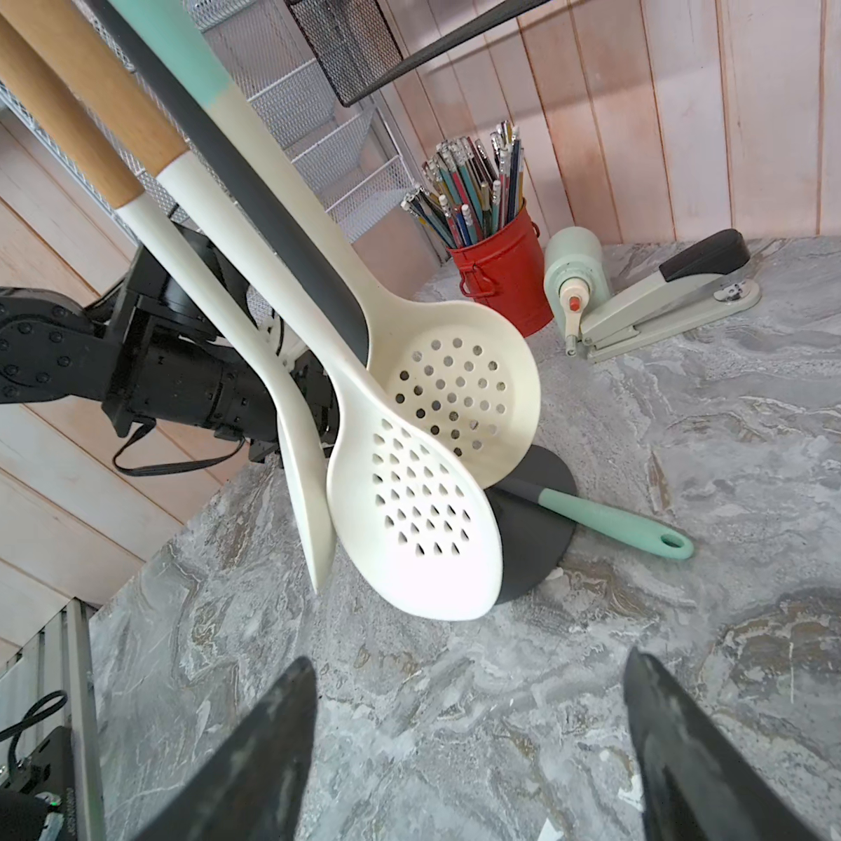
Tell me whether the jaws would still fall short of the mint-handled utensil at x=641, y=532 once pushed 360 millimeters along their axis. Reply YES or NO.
NO
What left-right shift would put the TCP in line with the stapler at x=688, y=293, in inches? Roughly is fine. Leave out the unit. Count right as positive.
+7
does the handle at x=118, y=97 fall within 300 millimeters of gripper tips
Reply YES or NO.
YES
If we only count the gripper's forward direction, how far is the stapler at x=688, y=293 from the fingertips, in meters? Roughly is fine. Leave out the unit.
0.34
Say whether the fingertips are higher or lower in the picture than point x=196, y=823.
higher
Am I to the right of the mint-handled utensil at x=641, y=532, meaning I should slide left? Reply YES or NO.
NO
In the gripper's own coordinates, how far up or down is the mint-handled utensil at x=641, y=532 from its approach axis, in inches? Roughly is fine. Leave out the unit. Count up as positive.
-4
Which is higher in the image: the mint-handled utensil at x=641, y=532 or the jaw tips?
the mint-handled utensil at x=641, y=532
